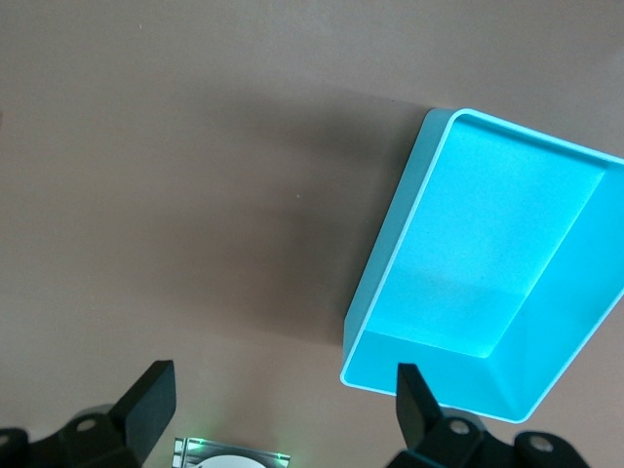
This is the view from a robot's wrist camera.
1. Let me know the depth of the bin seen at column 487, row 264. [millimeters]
478 millimeters
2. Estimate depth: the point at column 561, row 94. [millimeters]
393 millimeters
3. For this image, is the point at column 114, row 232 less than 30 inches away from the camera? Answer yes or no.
yes
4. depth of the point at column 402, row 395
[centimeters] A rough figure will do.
14 centimeters
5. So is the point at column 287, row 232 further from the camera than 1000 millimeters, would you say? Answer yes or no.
no
